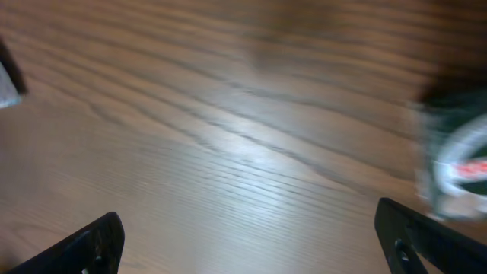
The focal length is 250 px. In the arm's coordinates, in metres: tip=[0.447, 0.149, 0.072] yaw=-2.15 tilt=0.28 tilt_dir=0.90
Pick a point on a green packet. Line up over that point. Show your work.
Green packet: pixel (452, 175)
Going straight down, the gripper lands at: (274, 142)
Error right in the image ≈ 0.091 m
Error up in the image ≈ 0.006 m, ignoring height (the point only appears below the landing spot because of the viewpoint)
Image right, in the arm's axes = (cos(yaw), sin(yaw)) = (cos(-2.15), sin(-2.15)) = (-0.547, -0.837)
Image up, in the arm's axes = (-sin(yaw), cos(yaw)) = (0.837, -0.547)
Move = error right × image right + error up × image up = 0.091 × (-0.547, -0.837) + 0.006 × (0.837, -0.547) = (-0.045, -0.079) m
Goal = tip + move = (0.447, 0.149) + (-0.045, -0.079) = (0.402, 0.070) m
Distance to move = √((-0.045)² + (-0.079)²) = 0.091 m
Lined up already (within 0.02 m)? 0.091 ≥ 0.02, so no
